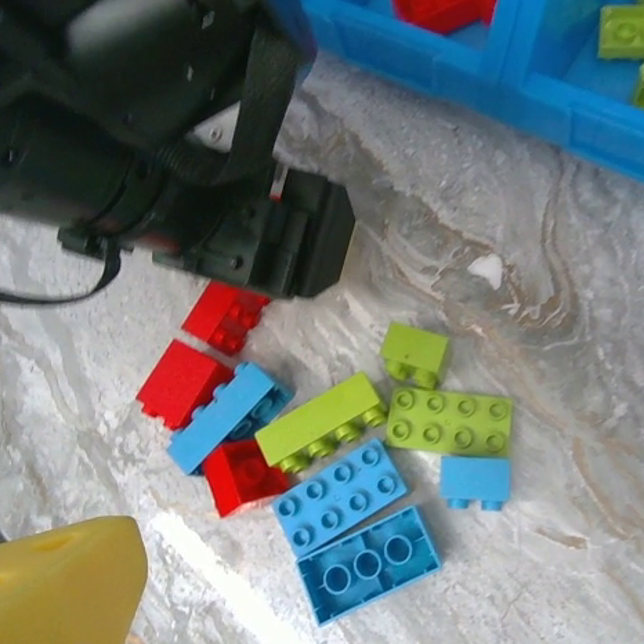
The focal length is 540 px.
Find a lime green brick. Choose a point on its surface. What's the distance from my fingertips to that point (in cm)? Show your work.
Where the fingertips would meet: pixel (408, 536), depth ≈ 9.3 cm
Lime green brick: pixel (463, 424), depth ≈ 27.9 cm
Ahead = object depth - fingertip depth = 27.9 - 9.3 = 18.6 cm
Right of the fingertips ≈ 3.0 cm
Down from the fingertips ≈ 1.2 cm
Distance = √(ahead² + right² + down²) = √(18.6² + 3.0² + 1.2²) = 18.9 cm
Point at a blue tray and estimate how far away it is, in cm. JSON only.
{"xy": [528, 69], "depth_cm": 27.6}
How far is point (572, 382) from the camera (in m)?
0.287
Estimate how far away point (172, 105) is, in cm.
14.9
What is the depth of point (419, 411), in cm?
28.4
